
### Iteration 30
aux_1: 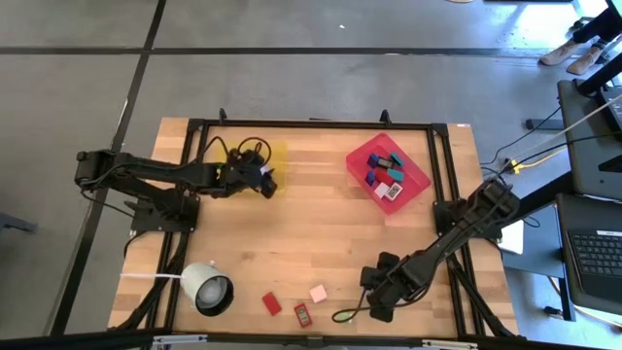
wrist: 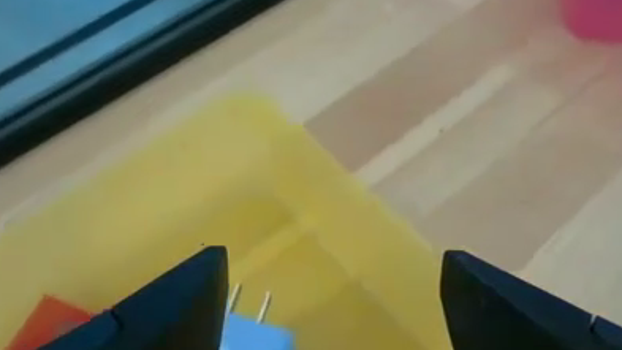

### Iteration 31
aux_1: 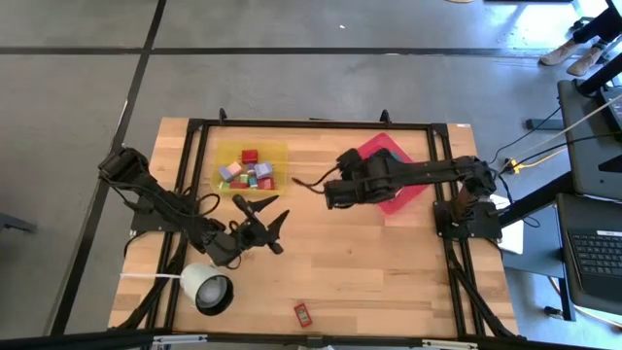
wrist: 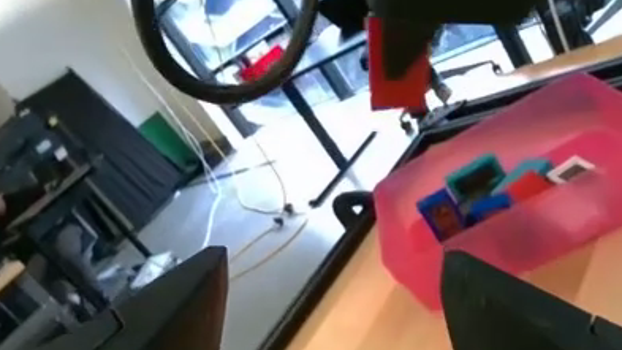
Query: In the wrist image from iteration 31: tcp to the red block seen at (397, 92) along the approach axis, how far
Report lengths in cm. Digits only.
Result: 20.2
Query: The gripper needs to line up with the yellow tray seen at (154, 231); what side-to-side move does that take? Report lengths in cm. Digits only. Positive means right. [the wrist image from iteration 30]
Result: -8.0
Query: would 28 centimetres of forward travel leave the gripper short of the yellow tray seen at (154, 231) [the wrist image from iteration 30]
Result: No
